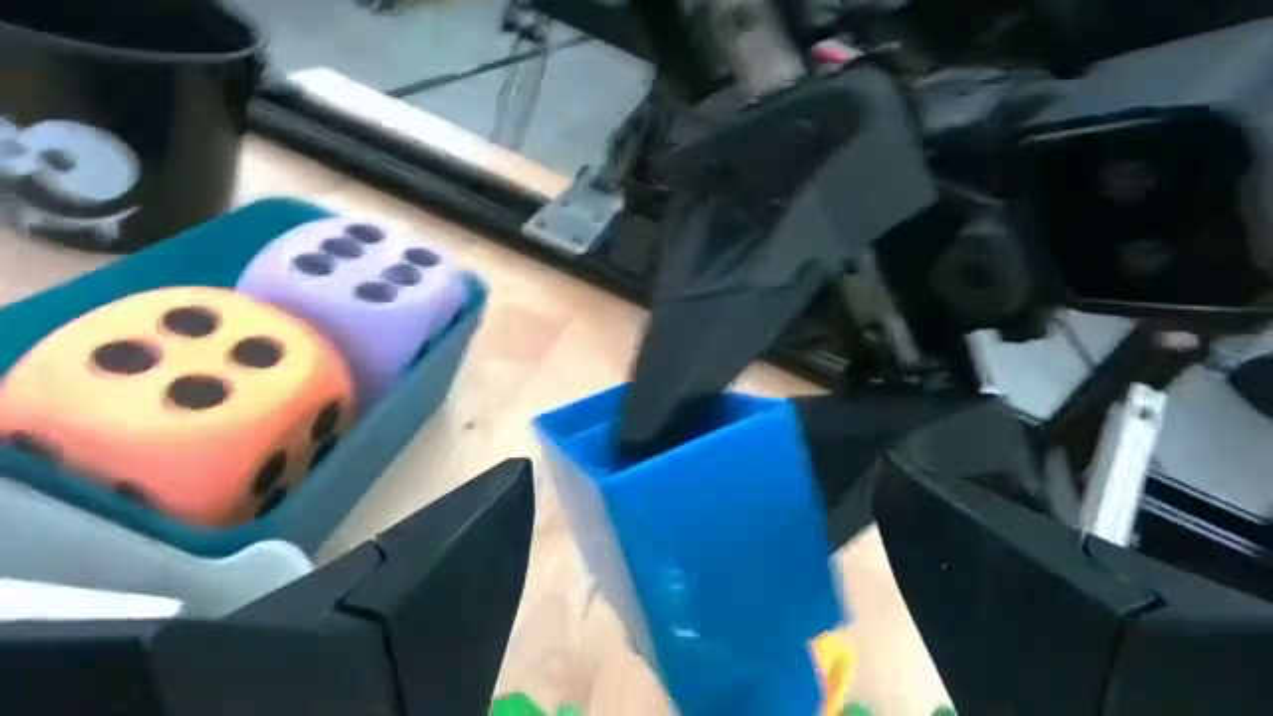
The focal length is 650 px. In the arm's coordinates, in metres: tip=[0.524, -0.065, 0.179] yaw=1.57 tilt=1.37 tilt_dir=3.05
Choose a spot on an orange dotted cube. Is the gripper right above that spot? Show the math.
Orange dotted cube: at (183, 394)
Where the gripper would land: (701, 478)
Error right in the image ~ -0.128 m
Error up in the image ~ 0.081 m
Image right, in the arm's axes = (cos(yaw), sin(yaw)) = (cos(1.57), sin(1.57)) = (0.001, 1.000)
Image up, in the arm's axes = (-sin(yaw), cos(yaw)) = (-1.000, 0.001)
Move = error right * image right + error up * image up = -0.128 * (0.001, 1.000) + 0.081 * (-1.000, 0.001) = (-0.081, -0.128) m
New position = tip + move = (0.524, -0.065) + (-0.081, -0.128) = (0.443, -0.193) m
Distance to move = sqrt((-0.081)**2 + (-0.128)**2) = 0.151 m
Lined up (within 0.02 m)? 0.151 >= 0.02, so no
